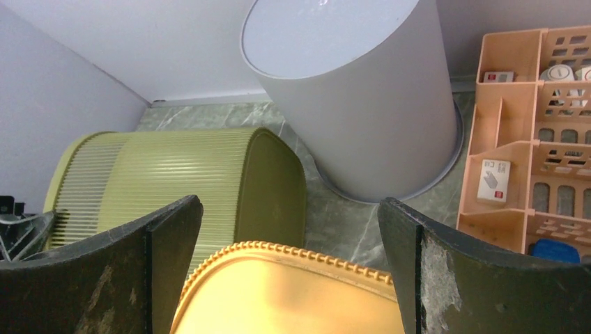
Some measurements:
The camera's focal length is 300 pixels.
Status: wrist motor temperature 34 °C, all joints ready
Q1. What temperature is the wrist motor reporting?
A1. 34 °C

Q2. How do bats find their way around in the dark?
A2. Many bats use echolocation, making high-pitched sounds and listening for the echoes.

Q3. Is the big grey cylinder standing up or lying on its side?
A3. Standing upright

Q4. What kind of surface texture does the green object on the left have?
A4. It has fine parallel ridges running along its curved surface.

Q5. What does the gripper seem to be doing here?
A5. It seems to be reaching toward or holding the orange-yellow object with the beaded rim between its fingers.

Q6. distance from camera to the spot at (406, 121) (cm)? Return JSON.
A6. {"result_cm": 32.3}

